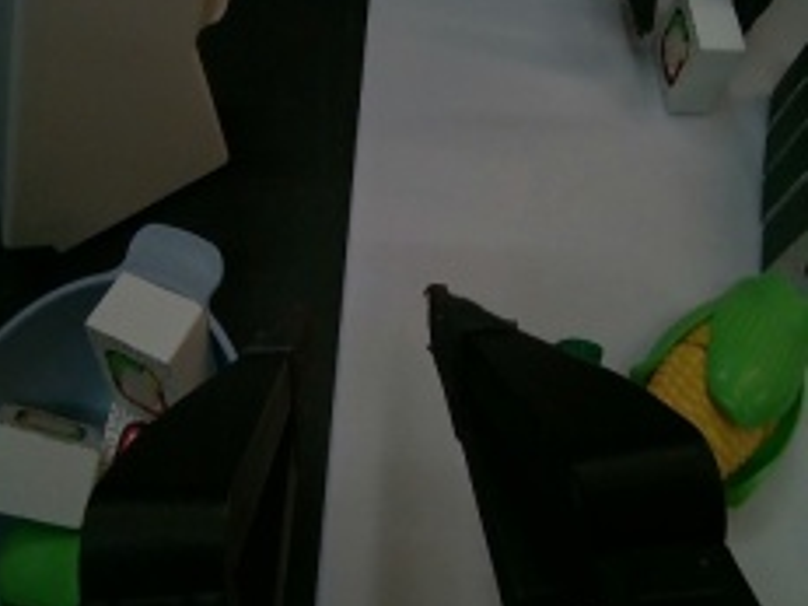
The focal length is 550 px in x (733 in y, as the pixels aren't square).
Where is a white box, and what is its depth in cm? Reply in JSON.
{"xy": [152, 341], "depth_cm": 18.5}
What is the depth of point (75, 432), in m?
0.200
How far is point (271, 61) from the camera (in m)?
0.313
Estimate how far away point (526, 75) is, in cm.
30.4
